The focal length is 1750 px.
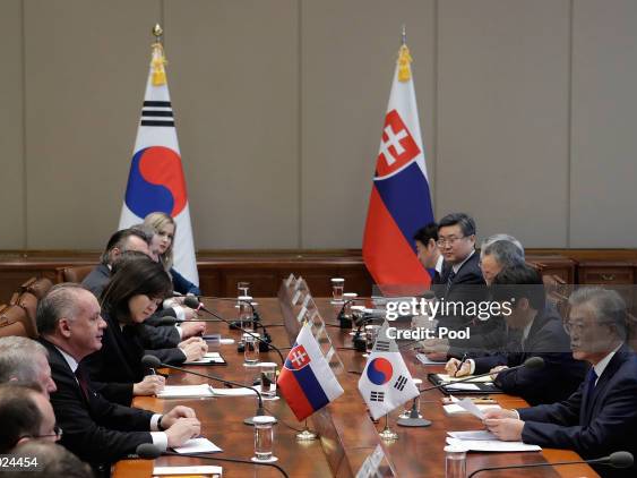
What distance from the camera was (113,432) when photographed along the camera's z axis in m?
5.77

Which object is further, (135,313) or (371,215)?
(371,215)

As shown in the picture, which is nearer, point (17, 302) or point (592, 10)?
point (17, 302)

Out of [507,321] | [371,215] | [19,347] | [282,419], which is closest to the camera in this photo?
[19,347]

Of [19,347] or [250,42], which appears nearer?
[19,347]

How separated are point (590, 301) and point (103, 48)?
29.1 feet

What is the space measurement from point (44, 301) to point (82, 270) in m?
5.54

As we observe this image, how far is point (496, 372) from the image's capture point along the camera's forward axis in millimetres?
7264

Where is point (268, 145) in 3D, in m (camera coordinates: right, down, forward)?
(-0.41, -0.77, 14.44)

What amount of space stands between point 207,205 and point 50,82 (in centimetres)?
162

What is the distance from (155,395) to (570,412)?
66.7 inches

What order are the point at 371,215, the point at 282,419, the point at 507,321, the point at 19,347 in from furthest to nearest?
the point at 371,215 > the point at 507,321 > the point at 282,419 > the point at 19,347

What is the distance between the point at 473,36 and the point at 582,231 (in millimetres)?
1883

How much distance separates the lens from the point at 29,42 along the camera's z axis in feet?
46.3

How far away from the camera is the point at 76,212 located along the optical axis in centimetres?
1428

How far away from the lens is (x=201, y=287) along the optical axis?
1359 centimetres

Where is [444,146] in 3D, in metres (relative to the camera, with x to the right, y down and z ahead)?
(1.04, -0.77, 14.58)

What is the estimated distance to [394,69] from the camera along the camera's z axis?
14403mm

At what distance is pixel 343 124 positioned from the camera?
14.5 metres

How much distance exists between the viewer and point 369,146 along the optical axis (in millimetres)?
14483

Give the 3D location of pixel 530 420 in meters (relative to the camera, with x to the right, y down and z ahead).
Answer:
(0.77, 0.66, 6.40)

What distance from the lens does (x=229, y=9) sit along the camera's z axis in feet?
46.8

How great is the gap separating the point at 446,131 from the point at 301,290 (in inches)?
206
